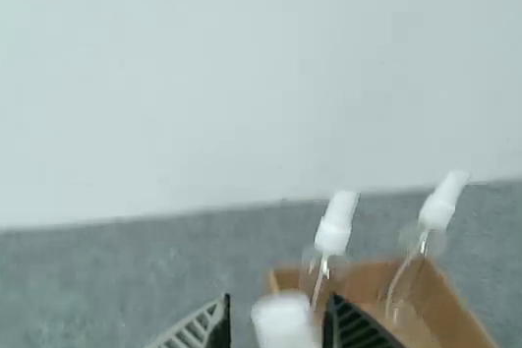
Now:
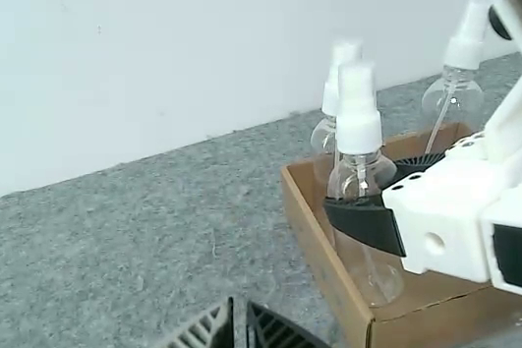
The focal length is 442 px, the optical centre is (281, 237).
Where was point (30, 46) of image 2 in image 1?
[63, 109]
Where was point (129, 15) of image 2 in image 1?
[158, 99]
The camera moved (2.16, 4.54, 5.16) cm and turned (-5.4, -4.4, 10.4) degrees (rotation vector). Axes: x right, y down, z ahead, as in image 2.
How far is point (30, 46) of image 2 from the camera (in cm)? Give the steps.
Same point in image 1: (63, 109)
Lens distortion: small
Corrected for the turn = (63, 109) rotated by (5.4, 4.4, -10.4) degrees = (76, 107)
Parallax in y = 107 - 46 = 61 px
Pixels from centre = 107 - 237 = -130 px
Depth = (focal length * move down - pixels from centre * move ahead) / parallax = (442 * 4.54 - (-130) * 5.16) / 61 = (2006.68 - (-670.8)) / 61 = 2677.48 / 61 = 43.9 cm
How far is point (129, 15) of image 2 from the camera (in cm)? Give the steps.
Same point in image 1: (158, 99)
Lens distortion: small
Corrected for the turn = (158, 99) rotated by (5.4, 4.4, -10.4) degrees = (164, 77)
Parallax in y = 77 - 15 = 62 px
Pixels from centre = 77 - 237 = -160 px
Depth = (focal length * move down - pixels from centre * move ahead) / parallax = (442 * 4.54 - (-160) * 5.16) / 62 = (2006.68 - (-825.6)) / 62 = 2832.28 / 62 = 45.7 cm
